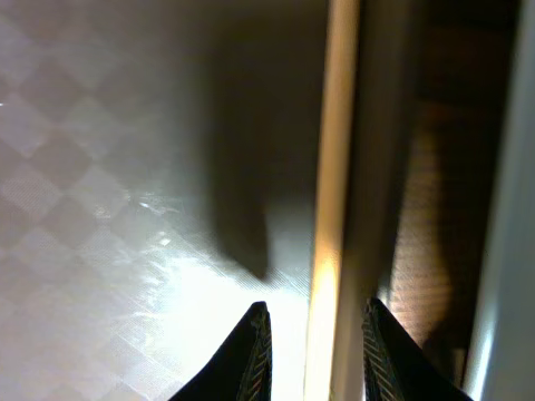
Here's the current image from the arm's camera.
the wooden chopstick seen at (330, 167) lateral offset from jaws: Right by 0.3 cm.
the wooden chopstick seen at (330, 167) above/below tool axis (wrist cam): Up by 3.7 cm.
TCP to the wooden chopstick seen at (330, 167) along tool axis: 2.4 cm.
